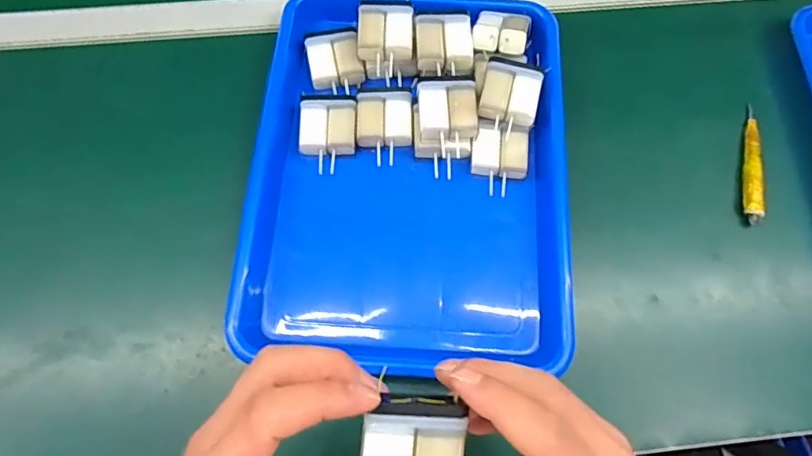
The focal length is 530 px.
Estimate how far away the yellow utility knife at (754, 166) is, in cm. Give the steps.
Edges: (751, 109), (751, 224)
True size parallel to the image plane ≈ 10.2 cm
Apparent size = 224 - 109 = 115 px
Depth = focal length × true size / apparent size = 530 × 10.2 / 115 = 47.0 cm
